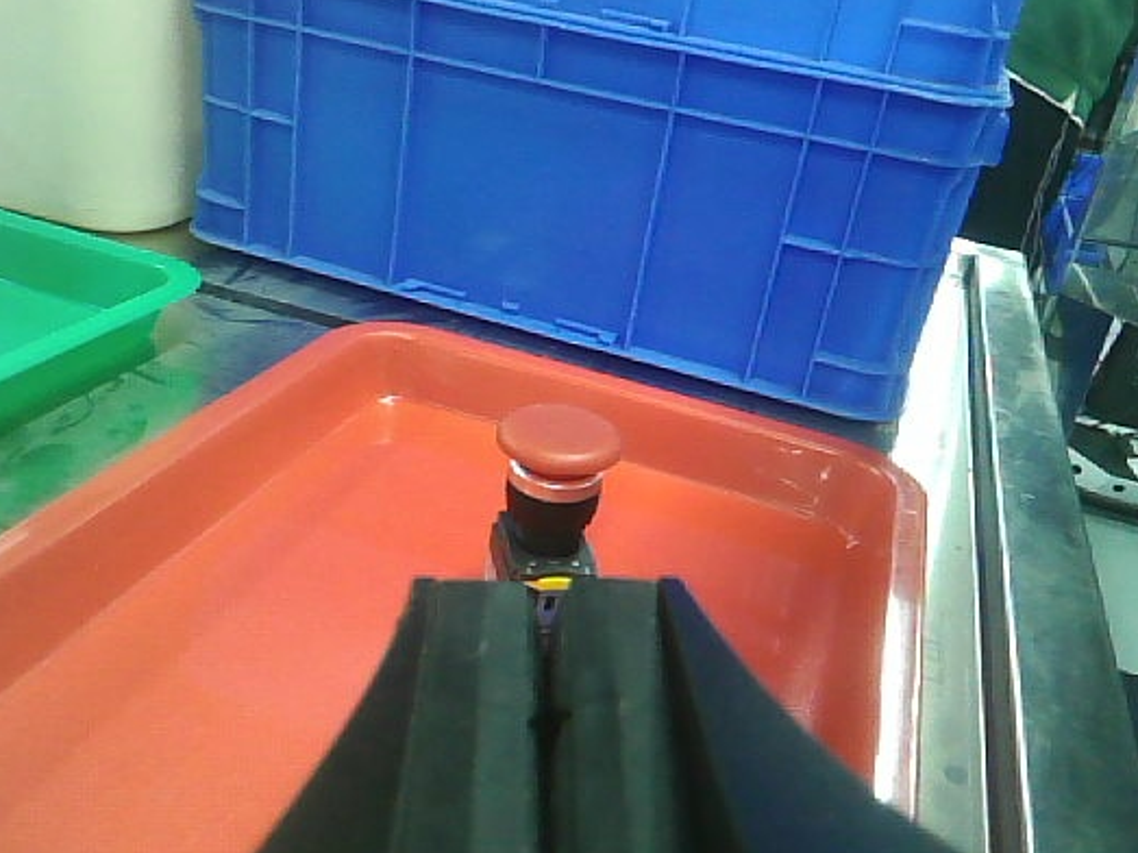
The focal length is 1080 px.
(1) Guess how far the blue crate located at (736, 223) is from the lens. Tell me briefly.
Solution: 520 mm or so.
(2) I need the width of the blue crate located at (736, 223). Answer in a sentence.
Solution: I'd estimate 156 mm.
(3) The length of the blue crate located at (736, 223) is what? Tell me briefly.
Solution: Around 395 mm long.
